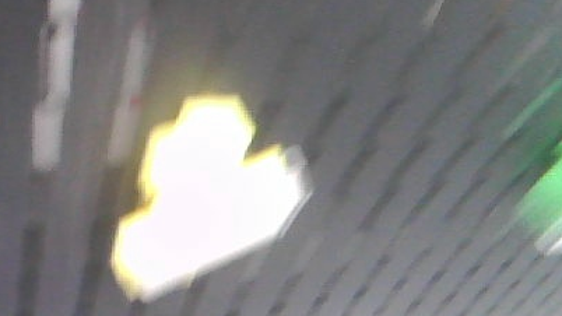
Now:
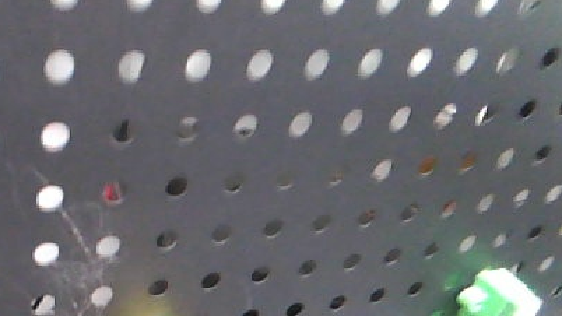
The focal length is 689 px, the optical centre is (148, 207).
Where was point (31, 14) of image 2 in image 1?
out of view
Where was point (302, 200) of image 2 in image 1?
[394, 16]
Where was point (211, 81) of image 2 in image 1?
out of view
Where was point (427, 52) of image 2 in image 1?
out of view
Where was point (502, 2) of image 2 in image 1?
out of view
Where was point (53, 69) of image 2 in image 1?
out of view
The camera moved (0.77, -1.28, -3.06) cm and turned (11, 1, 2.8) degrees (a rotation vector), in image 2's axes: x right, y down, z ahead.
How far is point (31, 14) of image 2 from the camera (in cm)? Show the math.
In image 1: out of view, so can't triangulate
Depth by eye ≈ 13.9 cm
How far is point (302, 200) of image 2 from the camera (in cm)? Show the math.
In image 1: (394, 16)
Lens distortion: small
Corrected for the turn = (394, 16) rotated by (-11, -1, -2.8) degrees = (366, 143)
Parallax in x = 366 - 302 = 64 px
Pixels from centre = 366 - 148 = 218 px
Depth = (focal length * move right - pixels from centre * move ahead) / parallax = (689 * 0.77 - 218 * (-3.06)) / 64 = (530.53 - (-667.08)) / 64 = 1197.61 / 64 = 18.7 cm
